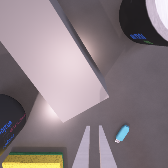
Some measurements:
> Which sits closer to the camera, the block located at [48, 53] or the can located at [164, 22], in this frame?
The can
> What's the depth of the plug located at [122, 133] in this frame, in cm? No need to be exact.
~23cm
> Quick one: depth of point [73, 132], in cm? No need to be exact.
~25cm
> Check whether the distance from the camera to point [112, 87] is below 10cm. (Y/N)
N
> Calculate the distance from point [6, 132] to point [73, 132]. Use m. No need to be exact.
~0.10m
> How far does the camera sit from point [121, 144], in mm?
~247mm
